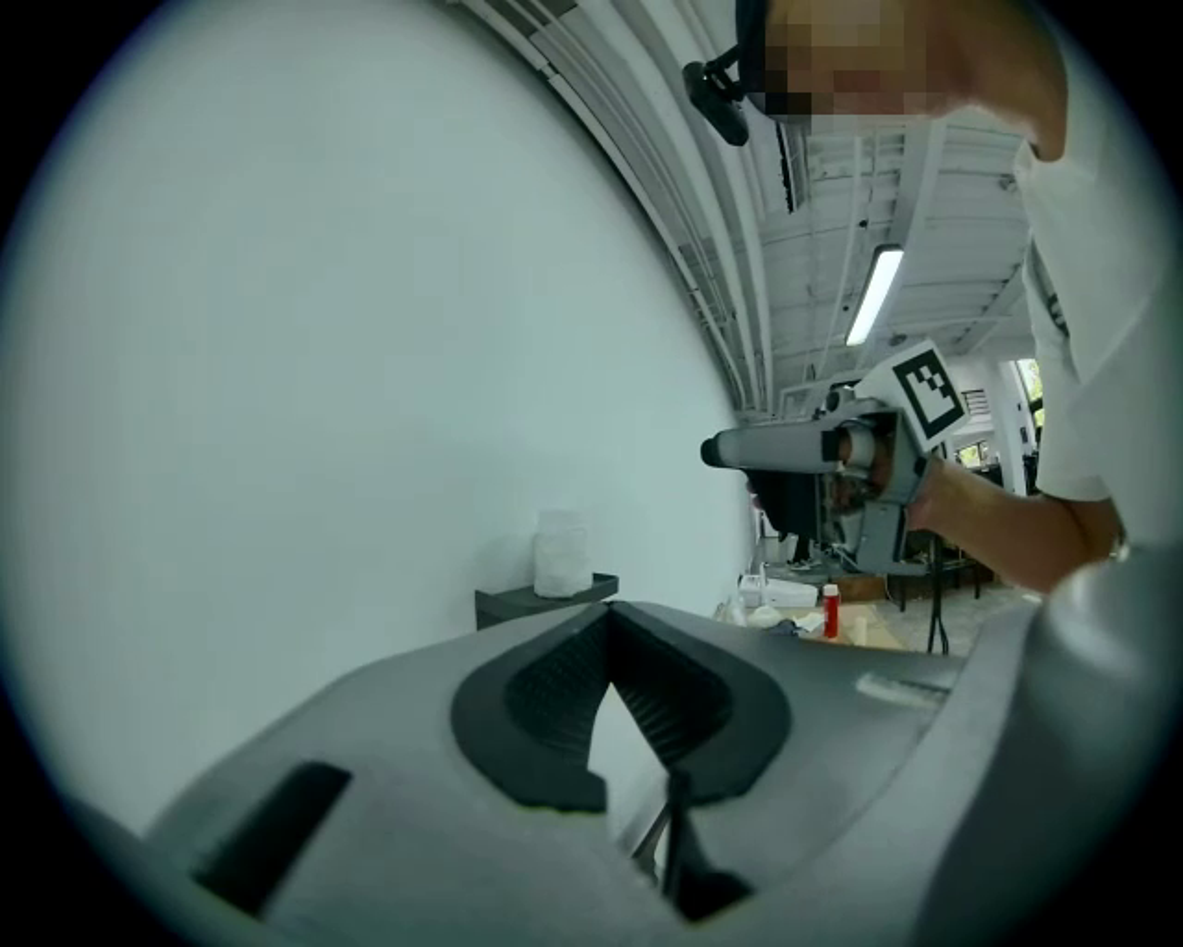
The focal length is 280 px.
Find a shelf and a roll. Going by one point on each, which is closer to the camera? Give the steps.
Shelf: at (535, 603), depth ≈ 26.6 cm
Roll: at (559, 550), depth ≈ 31.2 cm
Depths: 26.6 < 31.2
Answer: shelf
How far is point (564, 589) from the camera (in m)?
0.30
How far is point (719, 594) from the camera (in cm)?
157.3
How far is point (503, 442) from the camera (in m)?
0.36
